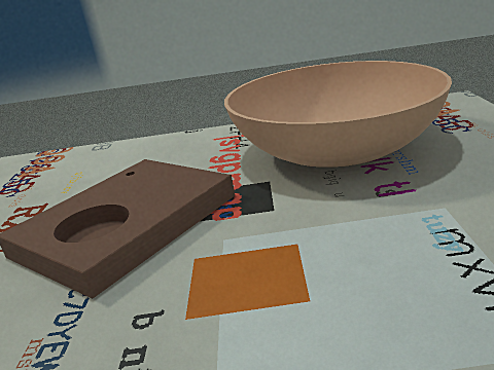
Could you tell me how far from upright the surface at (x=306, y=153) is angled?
Approx. 37 degrees.
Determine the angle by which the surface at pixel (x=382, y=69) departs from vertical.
Approx. 15 degrees.
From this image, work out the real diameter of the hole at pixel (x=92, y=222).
Approx. 4.6 cm.
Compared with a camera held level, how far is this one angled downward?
Approx. 25 degrees.
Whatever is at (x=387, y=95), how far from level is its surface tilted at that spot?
Approx. 52 degrees.
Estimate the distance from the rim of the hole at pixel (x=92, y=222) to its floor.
Approx. 1.3 cm.
